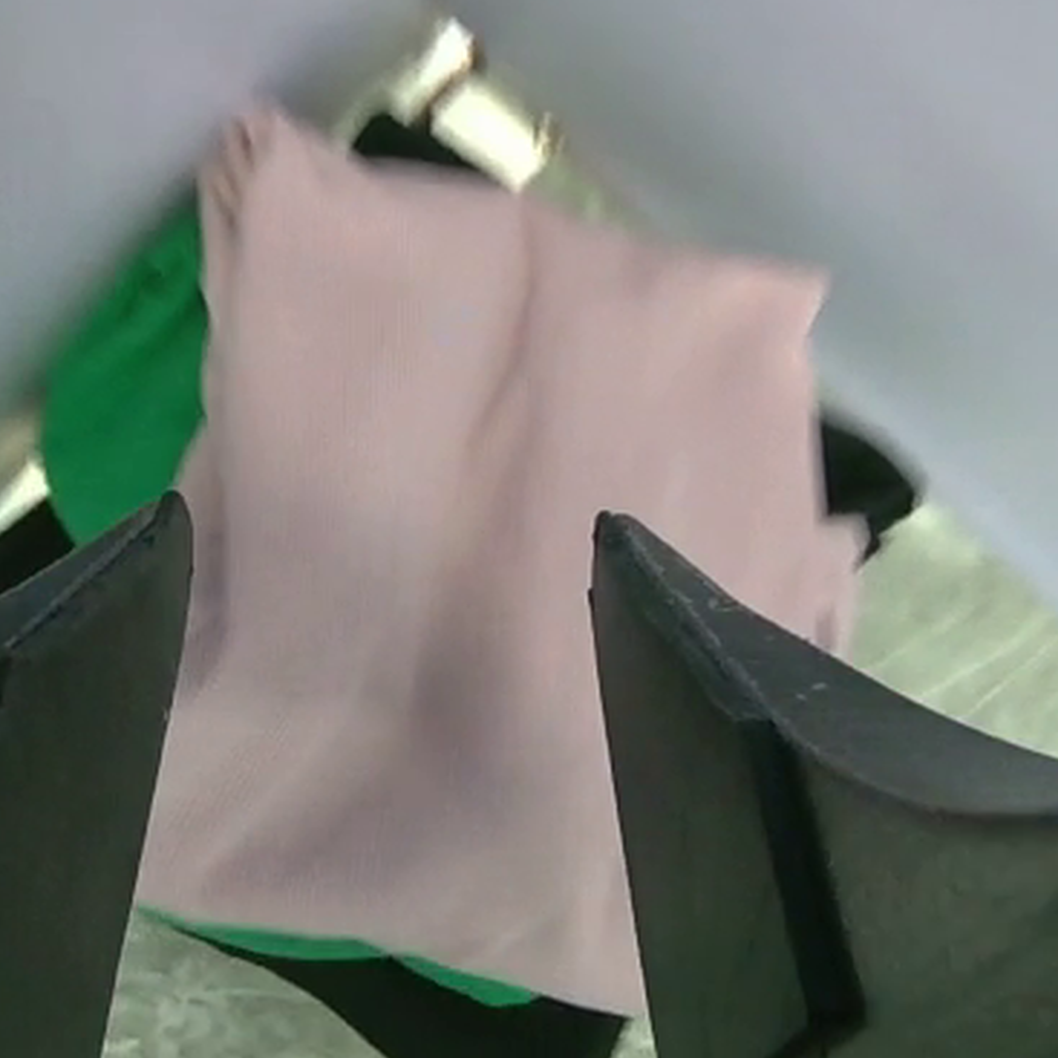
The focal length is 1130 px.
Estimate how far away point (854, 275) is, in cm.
33.1
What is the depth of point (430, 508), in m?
0.267
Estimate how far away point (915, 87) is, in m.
0.263
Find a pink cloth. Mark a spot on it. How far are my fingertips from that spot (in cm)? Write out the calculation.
Where the fingertips would meet: pixel (389, 534), depth ≈ 14.9 cm
Pink cloth: pixel (454, 370), depth ≈ 27.5 cm
Ahead = object depth − fingertip depth = 27.5 − 14.9 = 12.6 cm
Right of the fingertips ≈ 1.1 cm
Down from the fingertips ≈ -2.5 cm
Total distance = √(ahead² + right² + down²) = √(12.6² + 1.1² + (-2.5)²) = 12.9 cm
